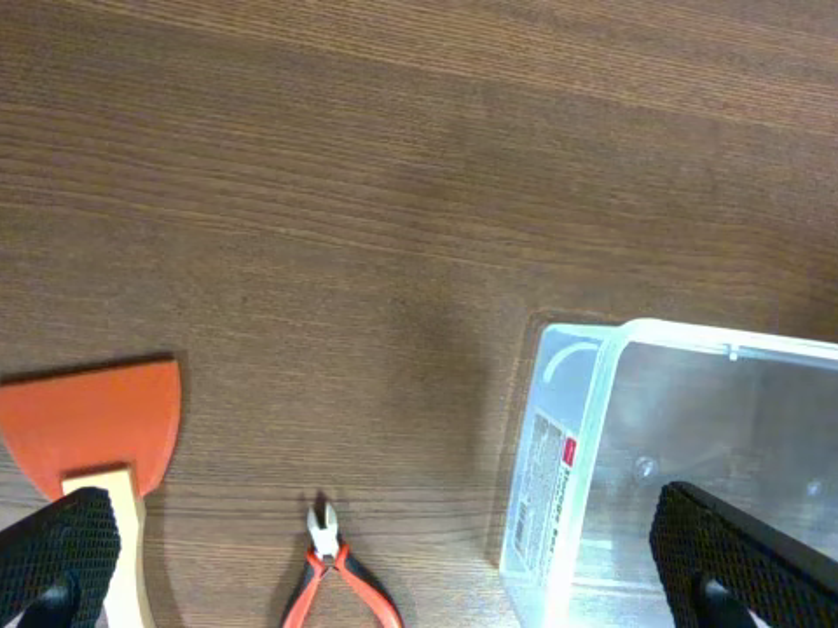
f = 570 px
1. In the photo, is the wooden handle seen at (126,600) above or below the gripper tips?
Below.
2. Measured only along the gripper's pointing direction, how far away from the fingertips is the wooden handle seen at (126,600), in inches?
5.3 inches.
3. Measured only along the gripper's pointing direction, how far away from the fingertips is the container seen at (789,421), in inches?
9.0 inches.
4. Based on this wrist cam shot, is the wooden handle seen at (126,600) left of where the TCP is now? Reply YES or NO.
YES.
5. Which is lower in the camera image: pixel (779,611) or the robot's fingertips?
Pixel (779,611).
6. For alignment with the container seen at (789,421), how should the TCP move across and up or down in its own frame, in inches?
10.3 inches to the right / 5.9 inches down.
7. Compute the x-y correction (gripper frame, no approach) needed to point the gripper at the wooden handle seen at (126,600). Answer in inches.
5.6 inches to the left / 7.9 inches down.
